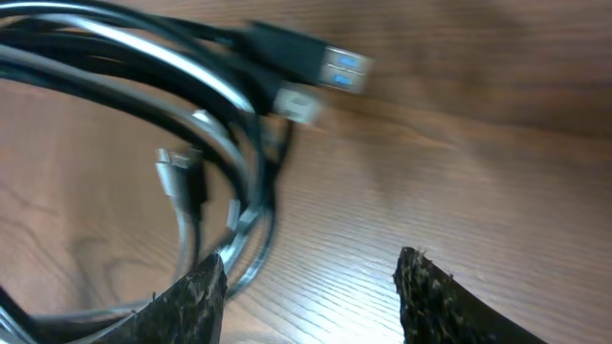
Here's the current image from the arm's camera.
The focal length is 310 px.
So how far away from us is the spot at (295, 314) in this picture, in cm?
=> About 25.9 cm
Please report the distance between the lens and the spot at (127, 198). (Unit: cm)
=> About 39.8 cm
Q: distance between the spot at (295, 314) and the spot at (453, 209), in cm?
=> About 15.2 cm
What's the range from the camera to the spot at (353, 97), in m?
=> About 0.259 m
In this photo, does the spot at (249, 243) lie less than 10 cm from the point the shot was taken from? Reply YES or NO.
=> NO
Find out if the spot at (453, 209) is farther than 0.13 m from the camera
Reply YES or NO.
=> YES
